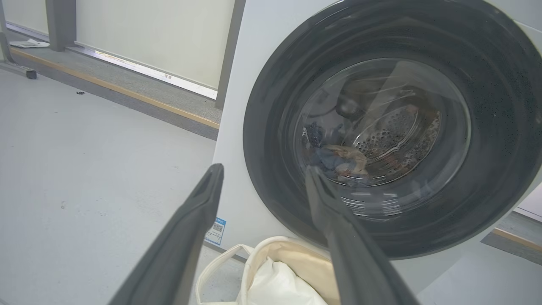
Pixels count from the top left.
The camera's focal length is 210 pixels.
Prompt: What's the 3D distance the spot at pixel x=139, y=65 to the spot at pixel x=100, y=207? Roughly is fine.
Response: 118cm

Prompt: Report the depth value at the spot at pixel x=441, y=294. Roughly is fine.
Response: 72cm

Prompt: Determine whether the spot at pixel x=487, y=130 is positioned at a distance of less than 20cm from the camera. Reply YES or NO.
Response: NO

Prompt: In the actual world, the spot at pixel x=441, y=294 is how far from the spot at pixel x=452, y=48? Roughly is fine.
Response: 88cm

Prompt: Determine whether the spot at pixel x=109, y=162 is located at a distance greater than 200cm from the camera. Reply YES or NO.
Response: NO

Prompt: Given 15cm, is the spot at pixel x=452, y=48 nearer the camera than that? Reply YES or NO.
Response: NO

